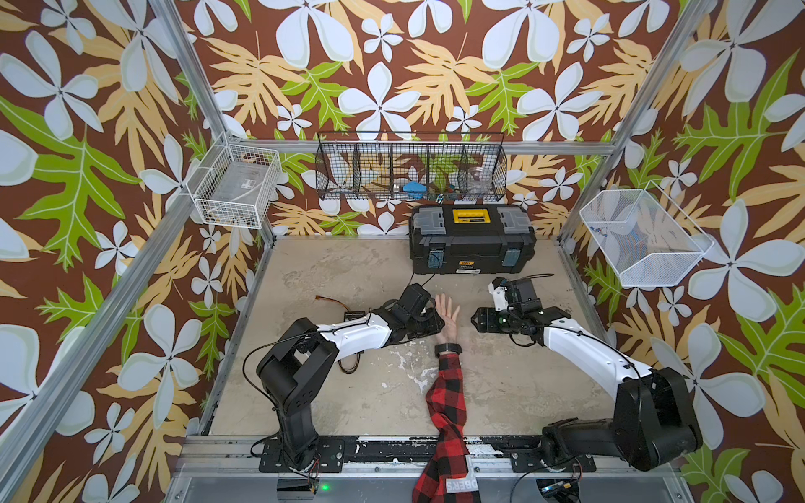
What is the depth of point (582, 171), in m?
1.044
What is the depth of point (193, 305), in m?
0.805
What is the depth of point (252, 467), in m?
0.744
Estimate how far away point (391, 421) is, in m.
0.811
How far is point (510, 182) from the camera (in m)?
1.076
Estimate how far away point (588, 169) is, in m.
1.037
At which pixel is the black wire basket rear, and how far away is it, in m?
(392, 165), 0.984 m
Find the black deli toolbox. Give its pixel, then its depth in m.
(444, 239), 0.987 m
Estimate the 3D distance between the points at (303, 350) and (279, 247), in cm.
78.9
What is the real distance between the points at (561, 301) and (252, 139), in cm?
113.0
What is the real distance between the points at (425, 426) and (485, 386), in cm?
20.3
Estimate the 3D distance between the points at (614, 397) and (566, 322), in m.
0.162
